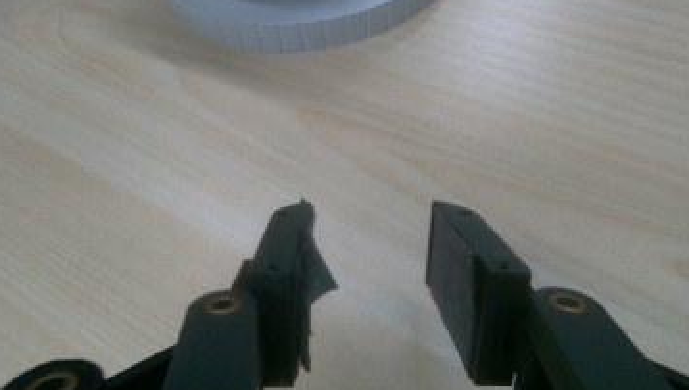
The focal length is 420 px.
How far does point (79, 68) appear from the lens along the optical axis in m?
0.20

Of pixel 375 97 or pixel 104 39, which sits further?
pixel 104 39

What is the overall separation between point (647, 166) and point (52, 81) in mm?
261

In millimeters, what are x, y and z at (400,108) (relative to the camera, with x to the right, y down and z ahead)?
(23, -36, 177)

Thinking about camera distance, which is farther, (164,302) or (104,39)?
(104,39)

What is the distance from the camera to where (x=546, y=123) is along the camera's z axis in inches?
6.69

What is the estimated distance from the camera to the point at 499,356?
76mm

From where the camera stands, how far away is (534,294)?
0.07 meters

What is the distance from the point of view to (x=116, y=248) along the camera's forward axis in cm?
15.2

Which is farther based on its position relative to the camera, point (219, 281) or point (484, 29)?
point (484, 29)

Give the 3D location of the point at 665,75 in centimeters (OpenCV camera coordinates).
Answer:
(13.4, -5.0, 17.9)

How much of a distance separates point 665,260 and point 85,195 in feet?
0.70

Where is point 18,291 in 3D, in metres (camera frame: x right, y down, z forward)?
(-0.119, 0.035, 0.146)

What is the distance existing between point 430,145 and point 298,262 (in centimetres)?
10.3

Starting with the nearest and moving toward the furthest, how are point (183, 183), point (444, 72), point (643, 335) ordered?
point (643, 335) < point (183, 183) < point (444, 72)

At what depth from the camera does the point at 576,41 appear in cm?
19.1

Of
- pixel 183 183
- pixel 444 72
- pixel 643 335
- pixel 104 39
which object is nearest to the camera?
pixel 643 335

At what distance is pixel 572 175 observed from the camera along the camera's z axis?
0.16 metres

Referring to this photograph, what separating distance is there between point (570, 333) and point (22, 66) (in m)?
0.26

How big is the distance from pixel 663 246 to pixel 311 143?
13.0cm

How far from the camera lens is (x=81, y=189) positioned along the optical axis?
16.6cm

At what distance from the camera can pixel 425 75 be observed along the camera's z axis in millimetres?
186

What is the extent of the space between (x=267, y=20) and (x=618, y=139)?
0.15m
